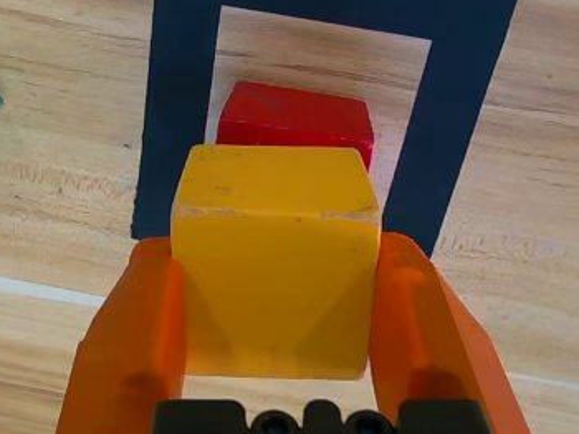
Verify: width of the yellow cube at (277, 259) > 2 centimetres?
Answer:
Yes.
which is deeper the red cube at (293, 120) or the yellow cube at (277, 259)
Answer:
The red cube.
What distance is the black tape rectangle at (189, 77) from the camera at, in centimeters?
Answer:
The depth is 20.0 centimetres.
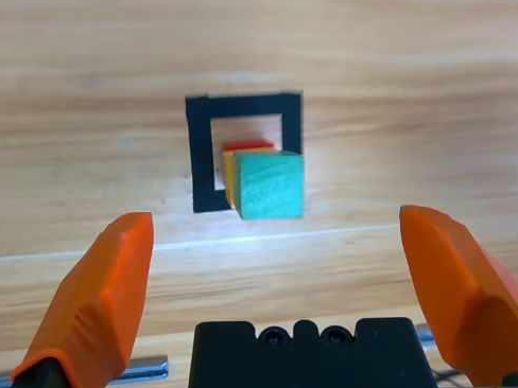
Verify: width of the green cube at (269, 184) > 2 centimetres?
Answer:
Yes.
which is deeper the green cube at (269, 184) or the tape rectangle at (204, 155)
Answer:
The tape rectangle.
